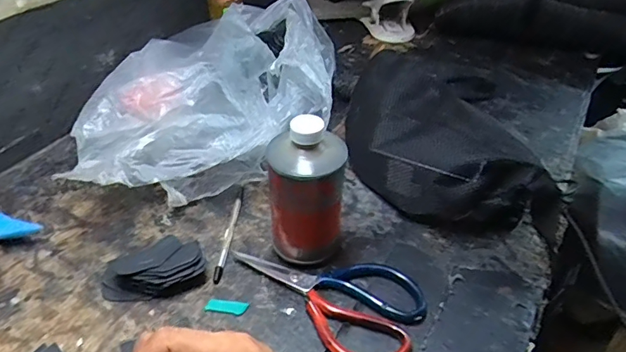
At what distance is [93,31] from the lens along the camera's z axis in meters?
0.689

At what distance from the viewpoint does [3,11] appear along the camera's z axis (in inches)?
23.24

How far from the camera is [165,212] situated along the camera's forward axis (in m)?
0.552

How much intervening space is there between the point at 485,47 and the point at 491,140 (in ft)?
1.414

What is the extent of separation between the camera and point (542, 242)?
519mm

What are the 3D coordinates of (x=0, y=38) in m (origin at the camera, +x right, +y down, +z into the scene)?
(-0.382, -0.168, 0.586)

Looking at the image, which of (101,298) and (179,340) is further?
(101,298)

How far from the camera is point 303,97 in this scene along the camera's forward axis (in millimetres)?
582

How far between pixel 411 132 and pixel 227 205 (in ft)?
0.762

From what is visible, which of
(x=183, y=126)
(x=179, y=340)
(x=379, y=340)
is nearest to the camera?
(x=179, y=340)

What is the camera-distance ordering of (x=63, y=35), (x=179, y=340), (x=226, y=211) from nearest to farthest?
(x=179, y=340)
(x=226, y=211)
(x=63, y=35)

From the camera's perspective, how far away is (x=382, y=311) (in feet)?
1.477

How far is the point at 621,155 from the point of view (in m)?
0.927

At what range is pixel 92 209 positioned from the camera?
556mm

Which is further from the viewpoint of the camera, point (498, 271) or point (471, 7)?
point (471, 7)

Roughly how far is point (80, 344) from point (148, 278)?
7.9 cm

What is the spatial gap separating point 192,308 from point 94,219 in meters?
0.177

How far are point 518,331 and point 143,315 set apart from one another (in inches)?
13.71

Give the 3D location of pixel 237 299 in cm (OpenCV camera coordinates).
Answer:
(-7.3, 12.0, 46.5)

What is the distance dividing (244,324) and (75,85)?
0.470 m

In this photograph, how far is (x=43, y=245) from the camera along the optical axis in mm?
511

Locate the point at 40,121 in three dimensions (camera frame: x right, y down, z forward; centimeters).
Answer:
(-38.2, -7.7, 67.1)

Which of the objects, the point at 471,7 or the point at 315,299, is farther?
the point at 471,7
